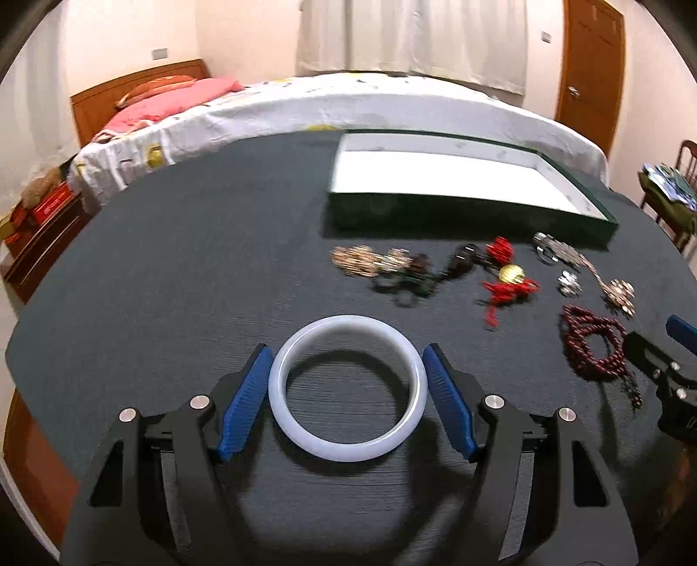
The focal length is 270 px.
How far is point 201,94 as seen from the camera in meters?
0.97

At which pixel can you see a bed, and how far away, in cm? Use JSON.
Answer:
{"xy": [349, 105], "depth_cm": 52.7}

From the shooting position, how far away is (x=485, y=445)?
0.187 feet

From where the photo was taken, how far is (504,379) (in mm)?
125

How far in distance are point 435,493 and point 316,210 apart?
0.24m

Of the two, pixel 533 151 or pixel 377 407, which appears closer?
pixel 377 407

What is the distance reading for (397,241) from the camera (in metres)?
0.21

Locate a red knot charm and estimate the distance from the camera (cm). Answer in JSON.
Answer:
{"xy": [508, 288], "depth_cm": 15.9}

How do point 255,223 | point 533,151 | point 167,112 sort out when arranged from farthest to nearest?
point 167,112 > point 533,151 > point 255,223

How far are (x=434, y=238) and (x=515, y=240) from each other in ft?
0.27

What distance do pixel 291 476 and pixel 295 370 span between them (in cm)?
5.7

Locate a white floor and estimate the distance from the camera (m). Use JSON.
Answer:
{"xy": [451, 176], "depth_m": 0.298}

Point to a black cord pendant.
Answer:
[462,264]

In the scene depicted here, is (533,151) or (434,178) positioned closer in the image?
(434,178)

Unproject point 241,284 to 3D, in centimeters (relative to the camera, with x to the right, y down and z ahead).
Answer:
(-7.7, 0.3, 18.2)

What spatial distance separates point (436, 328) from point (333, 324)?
0.214ft

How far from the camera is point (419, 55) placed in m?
1.29

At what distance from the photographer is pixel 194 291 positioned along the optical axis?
0.18 m

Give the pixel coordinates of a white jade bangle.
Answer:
(347,449)

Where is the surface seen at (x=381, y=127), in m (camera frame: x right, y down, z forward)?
(0.074, -0.353, 0.542)

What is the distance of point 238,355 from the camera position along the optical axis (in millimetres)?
143

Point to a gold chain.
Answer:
[362, 261]

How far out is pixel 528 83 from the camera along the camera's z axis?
126.6 cm
